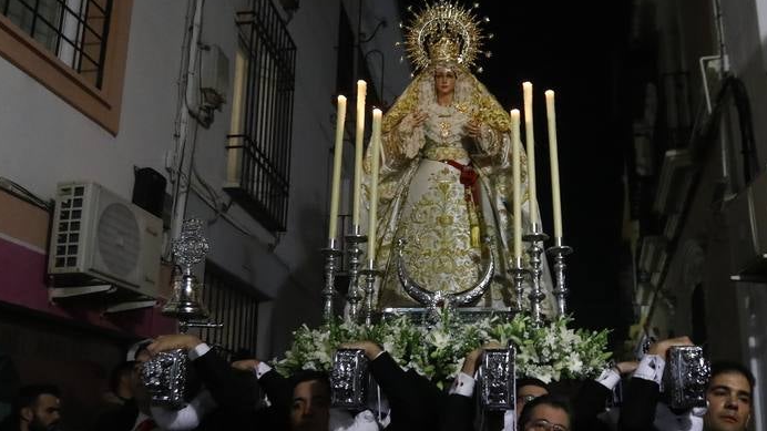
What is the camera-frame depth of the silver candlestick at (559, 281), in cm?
375.6
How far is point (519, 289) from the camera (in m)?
3.938
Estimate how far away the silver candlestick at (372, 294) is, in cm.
400.4
